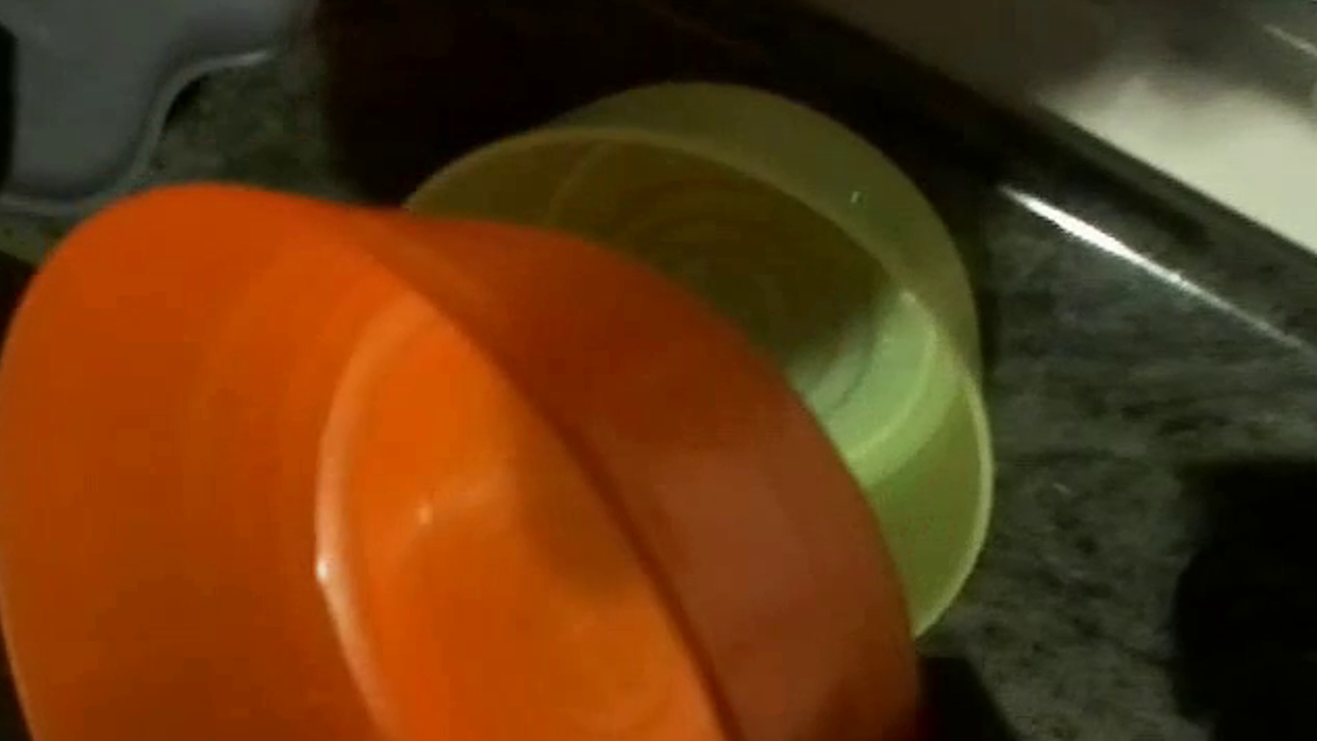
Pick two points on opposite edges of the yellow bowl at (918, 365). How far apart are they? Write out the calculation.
Actual size ≈ 8.9 cm
Edges: (569, 115), (994, 473)
Size in pixels = √((994 - 569)² + (473 - 115)²) = 556 px
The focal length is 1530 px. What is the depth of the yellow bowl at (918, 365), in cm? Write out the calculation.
Depth = focal length × actual size / size in pixels = 1530 × 8.9 / 556 = 24.5 cm
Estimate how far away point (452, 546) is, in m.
0.220
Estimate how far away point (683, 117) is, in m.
0.246
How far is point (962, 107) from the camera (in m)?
0.274
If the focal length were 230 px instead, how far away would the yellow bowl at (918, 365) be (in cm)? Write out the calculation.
Depth = focal length × actual size / size in pixels = 230 × 8.9 / 556 = 3.7 cm
